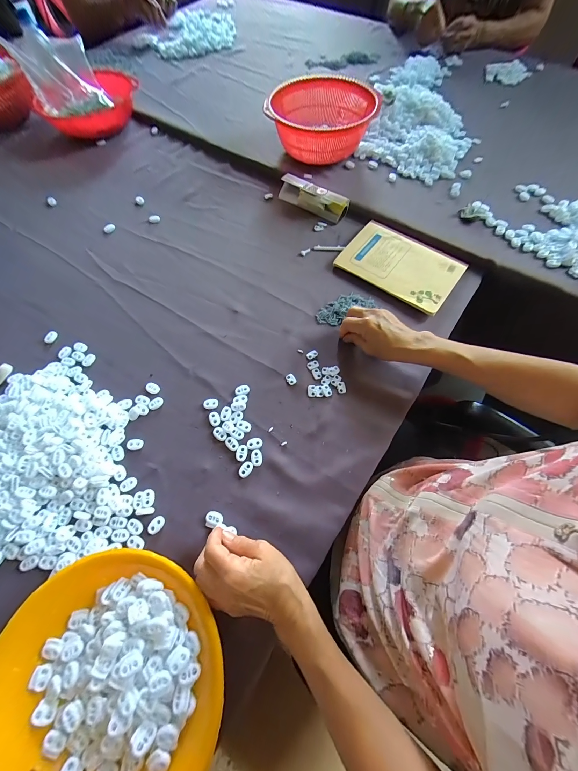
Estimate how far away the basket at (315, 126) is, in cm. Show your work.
Edge pixels: (263, 106), (380, 106)
True span ≈ 25.9 cm
Apparent span = 380 - 263 = 117 px
Focal length ≈ 270 px
Distance = focal length × true span / apparent span = 270 × 25.9 / 117 = 59.8 cm
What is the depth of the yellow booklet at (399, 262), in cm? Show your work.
Edge pixels: (351, 240), (451, 291)
True span ≈ 20.8 cm
Apparent span = √((451 - 351)² + (291 - 240)²) = 112 px
Distance = focal length × true span / apparent span = 270 × 20.8 / 112 = 50.1 cm
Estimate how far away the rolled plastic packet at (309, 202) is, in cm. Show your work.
Edge pixels: (281, 178), (348, 209)
True span ≈ 15.5 cm
Apparent span = √((348 - 281)² + (209 - 178)²) = 74 px
Distance = focal length × true span / apparent span = 270 × 15.5 / 74 = 56.6 cm
